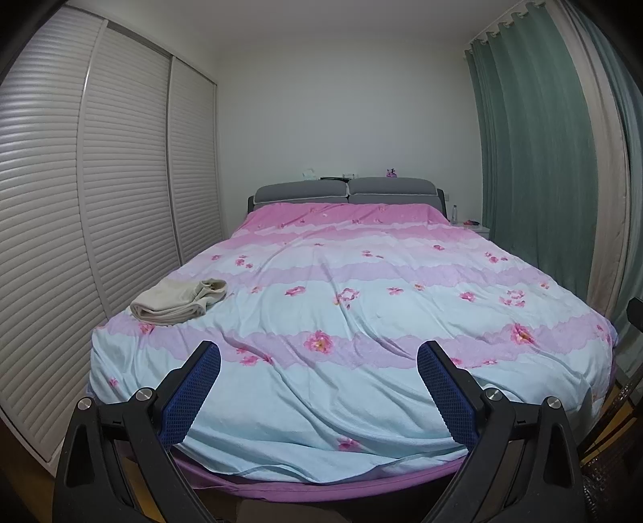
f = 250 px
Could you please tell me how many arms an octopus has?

An octopus has eight arms.

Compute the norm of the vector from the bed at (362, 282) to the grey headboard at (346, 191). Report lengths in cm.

163 cm

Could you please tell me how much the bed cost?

I'm afraid I can't tell the bed's cost from the photo.

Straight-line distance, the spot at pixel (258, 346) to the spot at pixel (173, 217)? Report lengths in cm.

167 cm

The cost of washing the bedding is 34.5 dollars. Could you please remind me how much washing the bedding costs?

34.5 dollars

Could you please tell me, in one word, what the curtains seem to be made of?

Fabric

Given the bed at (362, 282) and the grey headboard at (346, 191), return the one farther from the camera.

The grey headboard

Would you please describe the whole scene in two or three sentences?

This is a bedroom with a large bed covered in a pastel bedspread with a floral pattern, and a folded beige cloth lies on it. A white slatted wardrobe stands on the left, and green curtains hang on the right. Two black gripper fingers with blue pads reach in from the bottom of the view.

